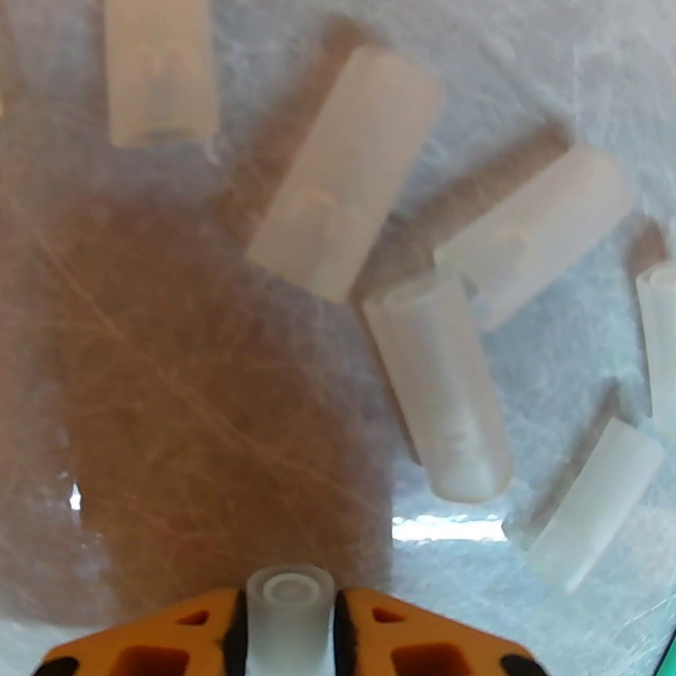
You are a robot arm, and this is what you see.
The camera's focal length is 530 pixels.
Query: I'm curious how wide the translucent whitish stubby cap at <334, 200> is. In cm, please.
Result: The translucent whitish stubby cap at <334, 200>: about 1.5 cm.
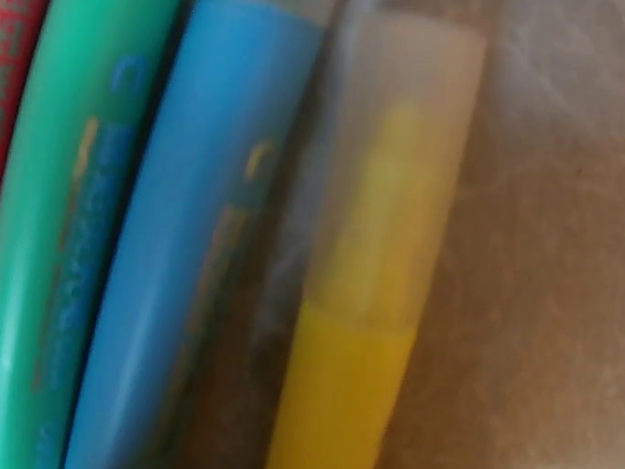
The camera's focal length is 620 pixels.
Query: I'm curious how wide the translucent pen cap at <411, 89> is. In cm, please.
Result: The translucent pen cap at <411, 89>: about 1.5 cm.
